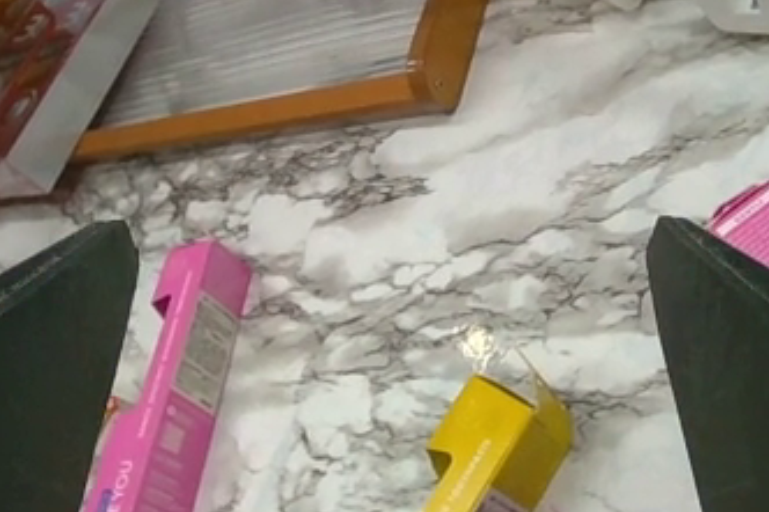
Query: Along the approach axis only, how far from the fingertips to the pink carton at (x=135, y=510)? A rough figure will do.
Result: 2 inches
Query: Is the pink carton at (x=135, y=510) on the gripper's right or left side?
Result: left
